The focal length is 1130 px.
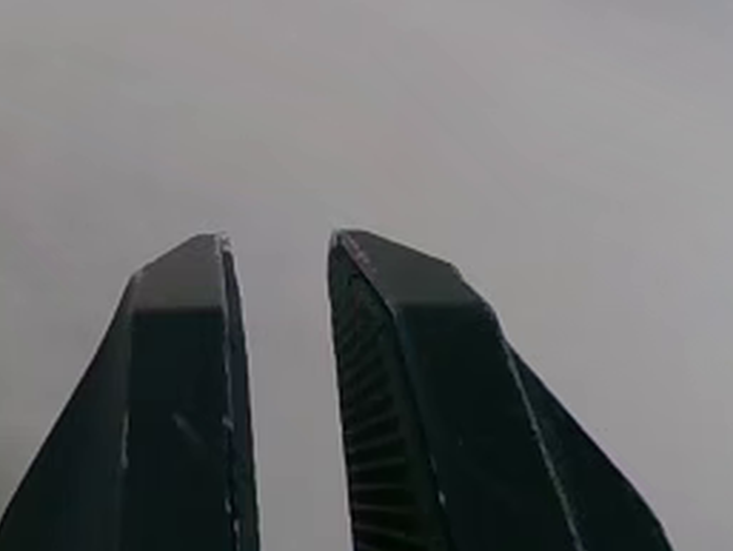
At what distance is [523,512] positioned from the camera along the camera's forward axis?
68mm

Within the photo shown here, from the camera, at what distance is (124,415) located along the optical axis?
0.070 metres

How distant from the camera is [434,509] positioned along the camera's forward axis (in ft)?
0.222

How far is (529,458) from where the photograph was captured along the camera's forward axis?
2.81 inches

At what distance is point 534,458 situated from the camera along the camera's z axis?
0.235 ft

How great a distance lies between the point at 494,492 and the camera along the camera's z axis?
0.226ft
